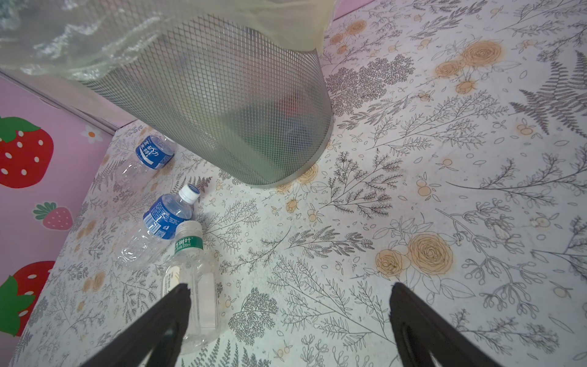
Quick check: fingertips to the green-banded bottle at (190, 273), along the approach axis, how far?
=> About 13.7cm.
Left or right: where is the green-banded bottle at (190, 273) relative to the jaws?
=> Left.
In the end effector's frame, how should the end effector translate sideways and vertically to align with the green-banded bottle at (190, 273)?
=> Left by 13.4cm; down by 14.7cm.
